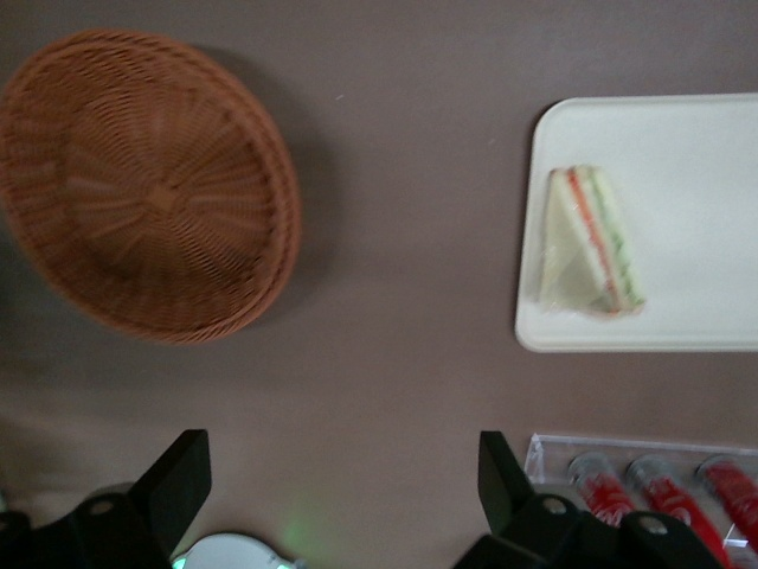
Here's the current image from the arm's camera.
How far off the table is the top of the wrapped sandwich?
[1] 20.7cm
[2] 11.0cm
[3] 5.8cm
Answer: [2] 11.0cm
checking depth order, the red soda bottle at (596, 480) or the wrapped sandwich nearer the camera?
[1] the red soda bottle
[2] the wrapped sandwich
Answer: [2] the wrapped sandwich
